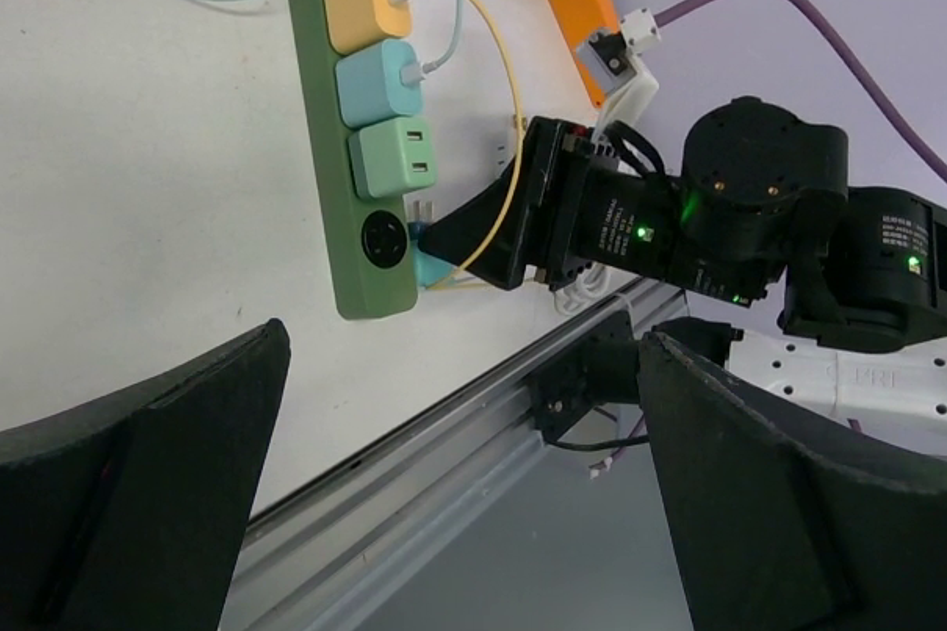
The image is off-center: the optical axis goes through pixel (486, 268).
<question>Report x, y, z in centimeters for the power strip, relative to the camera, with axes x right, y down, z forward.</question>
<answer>(-7.3, -2.4, 37.4)</answer>
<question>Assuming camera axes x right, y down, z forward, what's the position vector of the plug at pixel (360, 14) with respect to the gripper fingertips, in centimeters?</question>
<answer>(-6.4, -15.9, 19.1)</answer>
